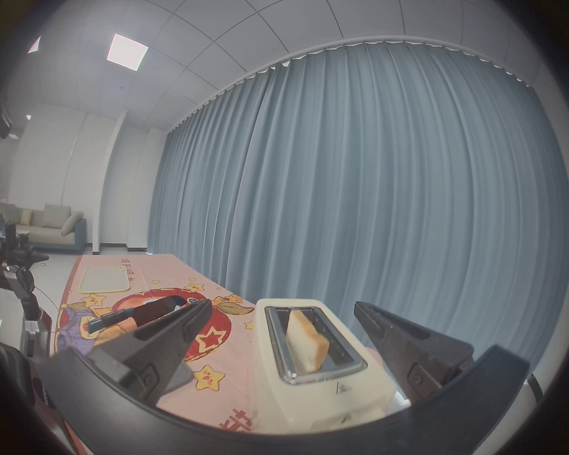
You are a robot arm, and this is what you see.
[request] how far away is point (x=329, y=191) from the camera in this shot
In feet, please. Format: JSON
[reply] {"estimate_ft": 3.0}
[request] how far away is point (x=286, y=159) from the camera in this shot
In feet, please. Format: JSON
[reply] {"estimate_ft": 3.4}
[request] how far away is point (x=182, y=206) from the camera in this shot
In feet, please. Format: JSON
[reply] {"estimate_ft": 6.0}
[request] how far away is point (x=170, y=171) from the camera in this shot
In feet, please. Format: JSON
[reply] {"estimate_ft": 7.4}
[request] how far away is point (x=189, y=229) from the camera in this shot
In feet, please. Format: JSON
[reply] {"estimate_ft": 5.5}
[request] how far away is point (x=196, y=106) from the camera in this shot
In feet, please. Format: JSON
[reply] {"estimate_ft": 6.5}
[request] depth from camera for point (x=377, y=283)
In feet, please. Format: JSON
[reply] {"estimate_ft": 2.4}
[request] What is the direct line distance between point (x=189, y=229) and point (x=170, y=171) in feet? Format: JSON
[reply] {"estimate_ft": 4.7}
